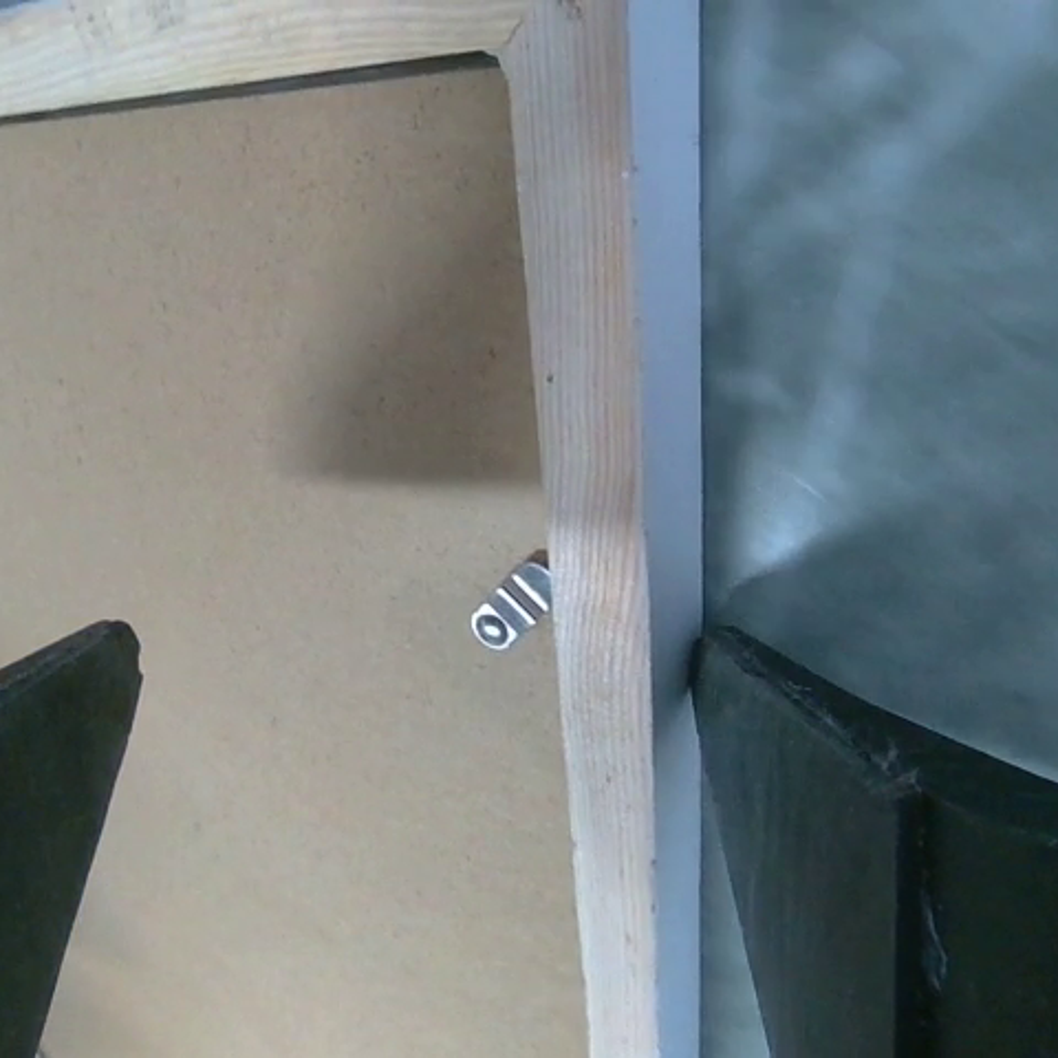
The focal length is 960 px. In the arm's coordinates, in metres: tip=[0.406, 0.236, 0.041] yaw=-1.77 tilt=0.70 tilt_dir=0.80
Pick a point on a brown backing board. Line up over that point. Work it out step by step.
Brown backing board: pixel (124, 362)
Spot straight below the gripper: (490, 581)
Error right in the image ≈ -0.088 m
Error up in the image ≈ 0.023 m
Image right, in the arm's axes = (cos(yaw), sin(yaw)) = (cos(-1.77), sin(-1.77)) = (-0.198, -0.980)
Image up, in the arm's axes = (-sin(yaw), cos(yaw)) = (0.980, -0.198)
Move = error right × image right + error up × image up = -0.088 × (-0.198, -0.980) + 0.023 × (0.980, -0.198) = (0.040, 0.082) m
Target = tip + move = (0.406, 0.236) + (0.040, 0.082) = (0.446, 0.318) m
Length of the move = √(0.040² + 0.082²) = 0.091 m
Lined up before the move (within 0.02 m)? 0.091 ≥ 0.02, so no
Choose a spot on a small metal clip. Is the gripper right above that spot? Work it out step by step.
Small metal clip: pixel (512, 607)
Spot straight below the gripper: (490, 581)
Error right in the image ≈ 0.005 m
Error up in the image ≈ -0.003 m
Image right, in the arm's axes = (cos(yaw), sin(yaw)) = (cos(-1.77), sin(-1.77)) = (-0.198, -0.980)
Image up, in the arm's axes = (-sin(yaw), cos(yaw)) = (0.980, -0.198)
Move = error right × image right + error up × image up = 0.005 × (-0.198, -0.980) + (-0.003) × (0.980, -0.198) = (-0.004, -0.004) m
Target = tip + move = (0.406, 0.236) + (-0.004, -0.004) = (0.402, 0.232) m
Length of the move = √((-0.004)² + (-0.004)²) = 0.006 m
Lined up (within 0.02 m)? 0.006 < 0.02, so yes
